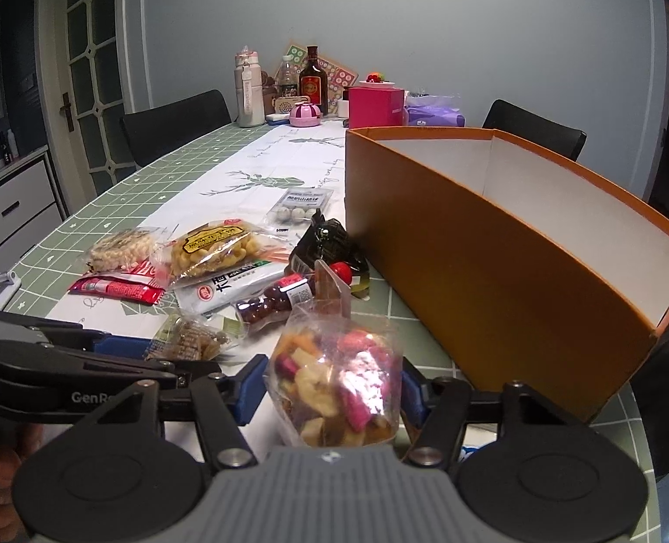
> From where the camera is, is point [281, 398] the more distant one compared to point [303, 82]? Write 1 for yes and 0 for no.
0
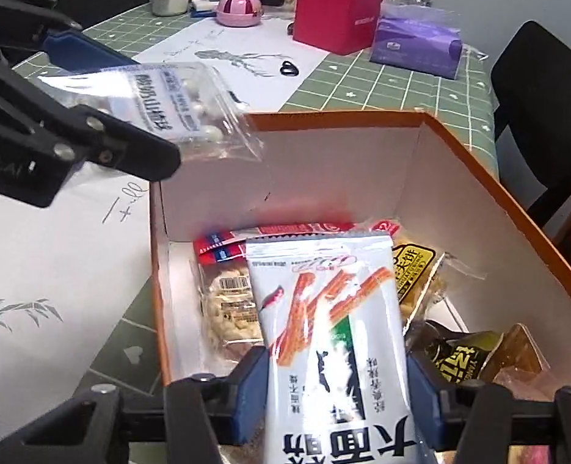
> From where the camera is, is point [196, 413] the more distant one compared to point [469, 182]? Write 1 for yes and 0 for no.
0
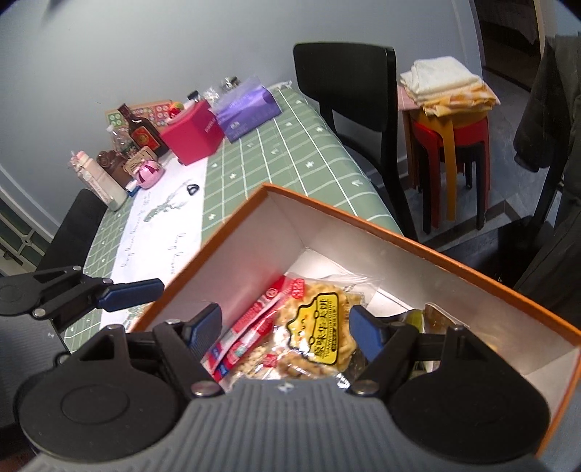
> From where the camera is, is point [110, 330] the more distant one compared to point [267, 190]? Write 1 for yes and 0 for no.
0
